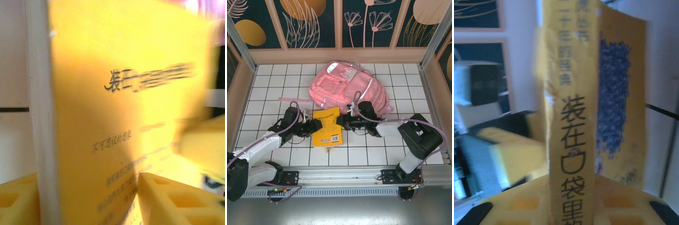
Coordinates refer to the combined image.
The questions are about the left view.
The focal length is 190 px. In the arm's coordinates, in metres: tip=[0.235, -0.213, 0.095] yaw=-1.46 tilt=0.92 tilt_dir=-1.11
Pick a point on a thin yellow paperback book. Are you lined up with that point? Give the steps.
Thin yellow paperback book: at (129, 122)
Where the gripper would land if lowered vertically: (94, 181)
Gap right in the image ≈ 0.011 m
Gap up in the image ≈ 0.030 m
Image right, in the arm's axes = (cos(yaw), sin(yaw)) = (cos(-1.46), sin(-1.46)) = (0.111, -0.994)
Image up, in the arm's axes = (-sin(yaw), cos(yaw)) = (0.994, 0.111)
Move = gap right * image right + gap up * image up = 0.011 * (0.111, -0.994) + 0.030 * (0.994, 0.111) = (0.031, -0.008) m
New position = tip + move = (0.235, -0.213) + (0.031, -0.008) = (0.266, -0.221) m
Length of the move = sqrt(0.031^2 + (-0.008)^2) = 0.032 m
Lined up (within 0.02 m)? 0.032 >= 0.02, so no
